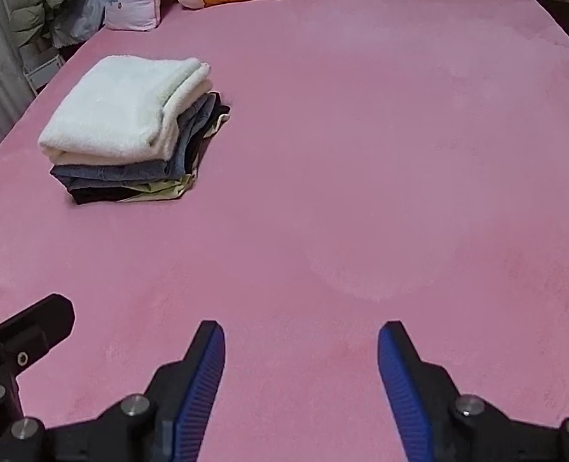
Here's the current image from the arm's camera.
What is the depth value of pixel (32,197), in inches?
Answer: 29.4
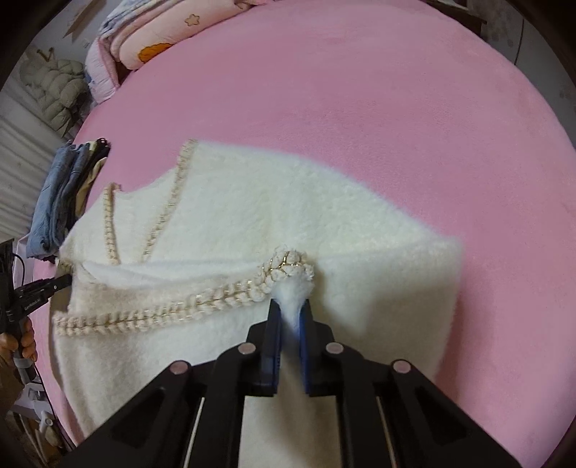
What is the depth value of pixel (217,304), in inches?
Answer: 5.9
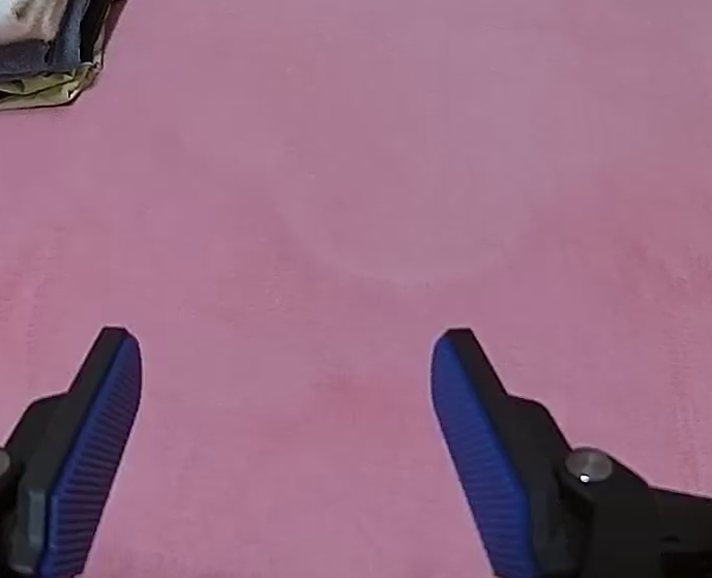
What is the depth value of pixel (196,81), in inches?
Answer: 21.8
